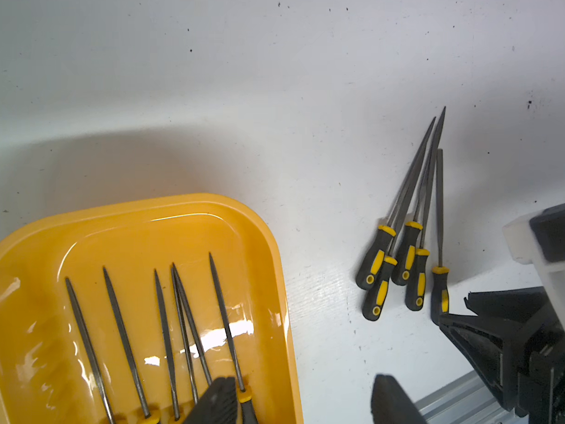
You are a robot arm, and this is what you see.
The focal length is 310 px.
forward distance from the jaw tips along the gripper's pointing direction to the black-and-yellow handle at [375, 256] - 18.9 centimeters.
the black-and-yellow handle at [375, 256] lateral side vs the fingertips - Right.
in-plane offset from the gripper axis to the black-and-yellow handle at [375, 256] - Right by 6.6 centimeters, down by 8.1 centimeters.
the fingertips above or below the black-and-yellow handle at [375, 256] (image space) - Below.
